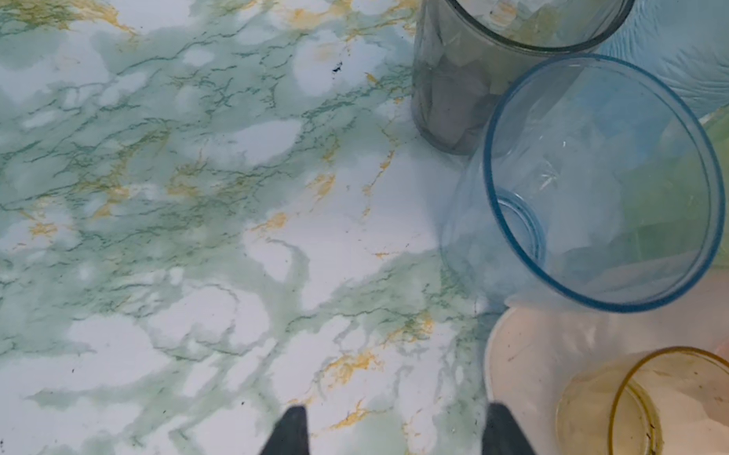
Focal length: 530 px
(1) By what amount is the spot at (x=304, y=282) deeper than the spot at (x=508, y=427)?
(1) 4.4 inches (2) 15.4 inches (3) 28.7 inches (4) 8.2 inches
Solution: (4)
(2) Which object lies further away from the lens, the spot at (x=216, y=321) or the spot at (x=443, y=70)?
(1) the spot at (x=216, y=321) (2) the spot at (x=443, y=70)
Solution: (1)
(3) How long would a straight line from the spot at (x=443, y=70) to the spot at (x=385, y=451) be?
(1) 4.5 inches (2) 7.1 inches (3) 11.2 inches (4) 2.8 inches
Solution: (2)
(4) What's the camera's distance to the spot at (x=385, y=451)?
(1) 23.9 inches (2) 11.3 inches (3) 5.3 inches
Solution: (2)
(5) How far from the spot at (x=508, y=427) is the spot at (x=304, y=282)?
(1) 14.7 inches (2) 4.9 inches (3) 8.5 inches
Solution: (3)
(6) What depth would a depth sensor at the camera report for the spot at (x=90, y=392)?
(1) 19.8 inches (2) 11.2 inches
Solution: (2)
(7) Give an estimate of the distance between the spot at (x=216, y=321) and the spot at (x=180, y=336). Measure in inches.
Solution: 0.7 inches
